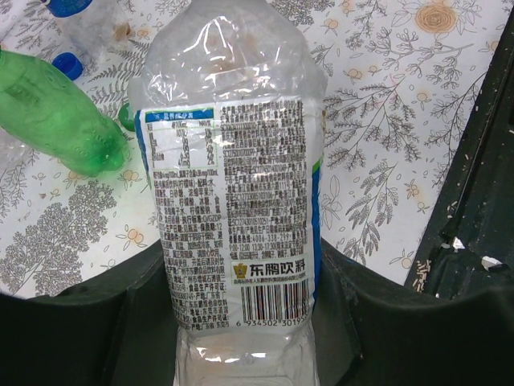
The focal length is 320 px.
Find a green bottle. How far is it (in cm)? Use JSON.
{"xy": [45, 112], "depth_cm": 21.7}
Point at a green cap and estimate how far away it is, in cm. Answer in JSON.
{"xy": [125, 116], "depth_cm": 31.9}
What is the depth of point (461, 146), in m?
0.283
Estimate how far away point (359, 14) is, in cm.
33.7
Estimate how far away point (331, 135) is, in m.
0.299
